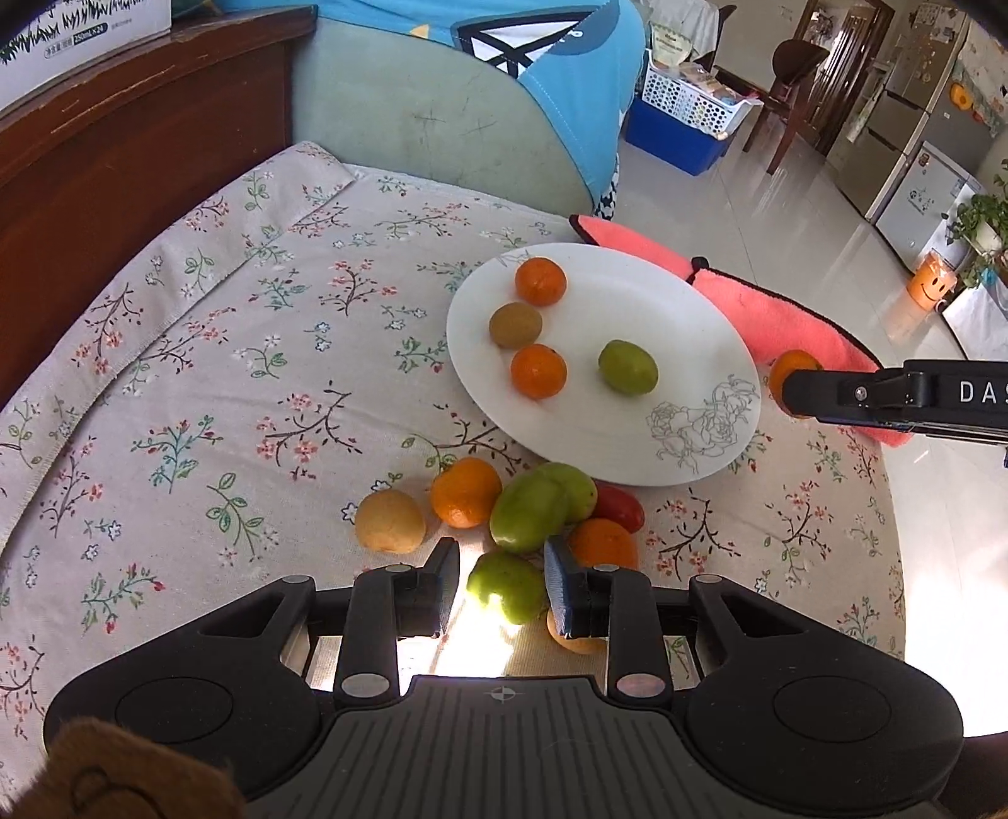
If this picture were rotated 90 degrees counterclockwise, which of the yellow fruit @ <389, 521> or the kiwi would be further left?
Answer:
the kiwi
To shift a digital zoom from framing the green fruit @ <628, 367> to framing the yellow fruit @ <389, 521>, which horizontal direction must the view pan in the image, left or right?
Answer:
left
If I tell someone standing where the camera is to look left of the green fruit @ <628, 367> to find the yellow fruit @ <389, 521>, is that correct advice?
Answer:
yes
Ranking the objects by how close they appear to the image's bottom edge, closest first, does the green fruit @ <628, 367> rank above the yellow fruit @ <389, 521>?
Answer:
no
